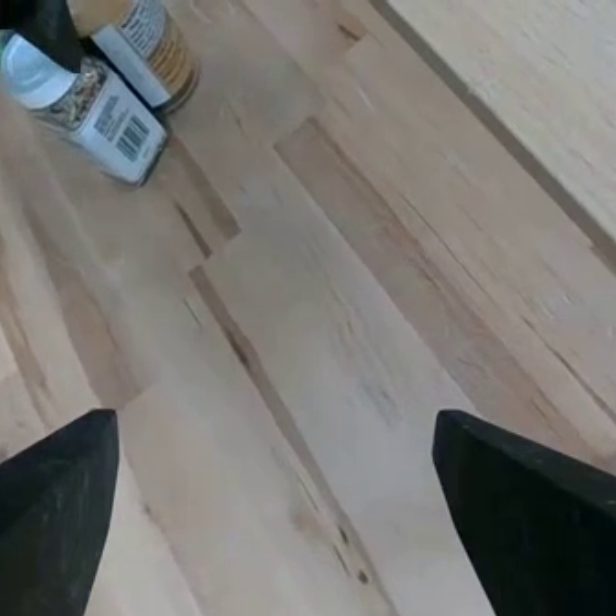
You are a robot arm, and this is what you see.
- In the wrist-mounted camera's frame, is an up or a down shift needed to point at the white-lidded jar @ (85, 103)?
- Up
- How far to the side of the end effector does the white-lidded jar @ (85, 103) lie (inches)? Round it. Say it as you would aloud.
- Three inches to the left
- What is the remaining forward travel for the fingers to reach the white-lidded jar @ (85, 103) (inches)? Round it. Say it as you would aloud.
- Ten inches
